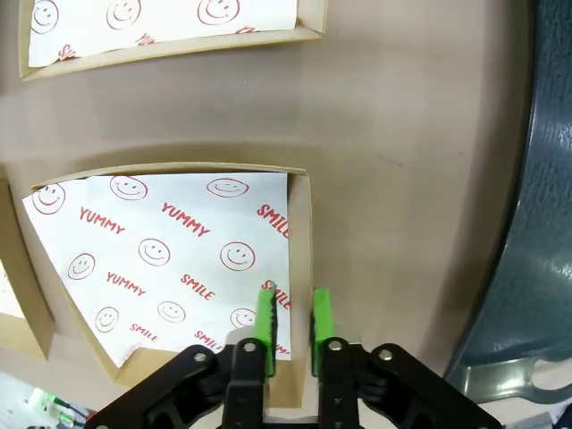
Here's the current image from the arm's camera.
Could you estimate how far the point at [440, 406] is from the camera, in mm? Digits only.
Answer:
74
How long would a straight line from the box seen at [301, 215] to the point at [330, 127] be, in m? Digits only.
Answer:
0.040
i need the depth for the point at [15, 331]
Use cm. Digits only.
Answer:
19.9
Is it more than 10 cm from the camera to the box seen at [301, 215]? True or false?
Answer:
True.
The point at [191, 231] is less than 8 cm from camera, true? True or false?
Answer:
False.
